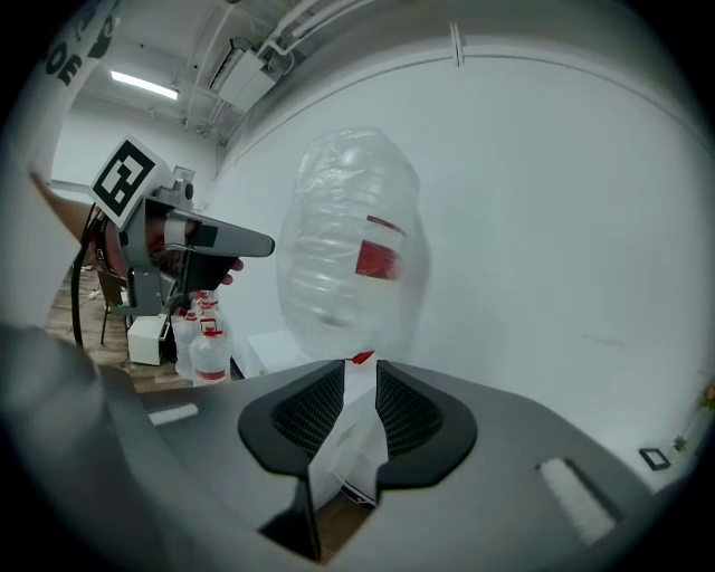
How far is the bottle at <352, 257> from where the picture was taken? 0.265 m
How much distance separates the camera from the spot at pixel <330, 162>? 0.267 m
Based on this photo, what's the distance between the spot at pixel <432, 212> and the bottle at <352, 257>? 0.289 m
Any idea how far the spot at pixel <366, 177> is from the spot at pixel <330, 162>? 0.079 m
